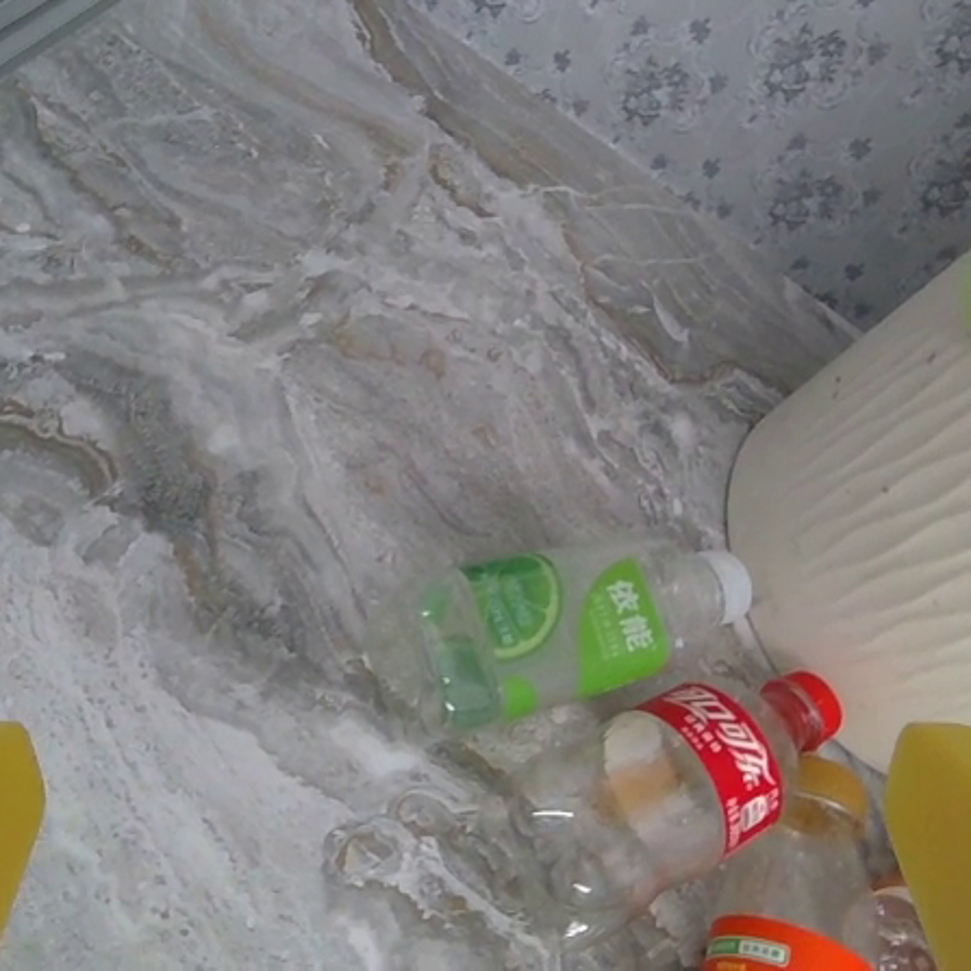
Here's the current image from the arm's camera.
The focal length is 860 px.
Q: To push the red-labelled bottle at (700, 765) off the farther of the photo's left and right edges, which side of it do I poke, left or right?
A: Right.
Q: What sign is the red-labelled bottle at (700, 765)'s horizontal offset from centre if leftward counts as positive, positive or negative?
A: Negative.
